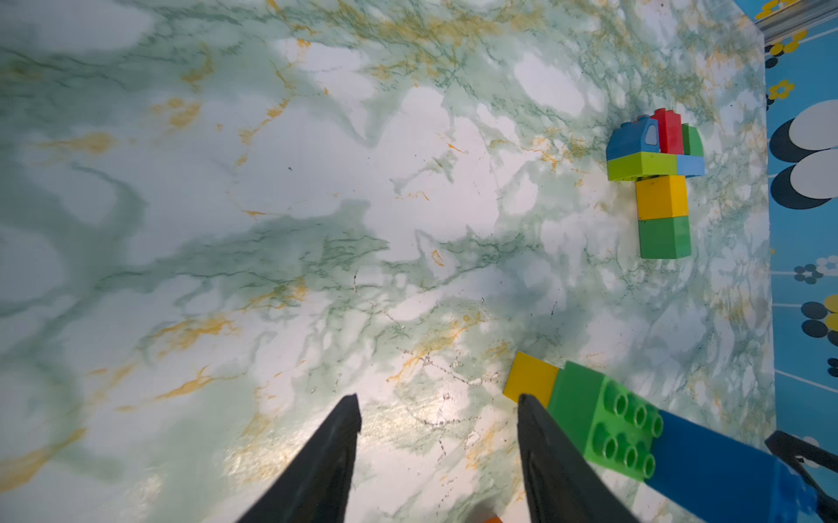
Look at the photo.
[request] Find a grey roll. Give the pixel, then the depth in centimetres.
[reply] I don't see any grey roll in this image.
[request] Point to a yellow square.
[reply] (662, 196)
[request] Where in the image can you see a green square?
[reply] (665, 238)
